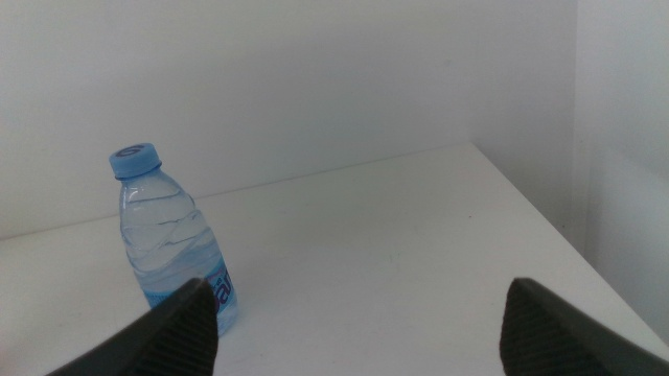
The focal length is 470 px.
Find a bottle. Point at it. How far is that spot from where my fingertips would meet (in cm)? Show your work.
Where the fingertips would meet: at (356, 317), depth: about 11.9 cm
Bottle: at (172, 251), depth: about 34.0 cm
Forward = object depth - fingertip depth = 34.0 - 11.9 = 22.1 cm
Right of the fingertips: about -11.8 cm
Down from the fingertips: about 1.1 cm
Distance = sqrt(forward^2 + right^2 + down^2) = sqrt(22.1^2 + (-11.8)^2 + 1.1^2) = 25.1 cm
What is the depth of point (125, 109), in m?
0.58
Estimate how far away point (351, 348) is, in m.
0.34
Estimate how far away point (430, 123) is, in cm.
62.8
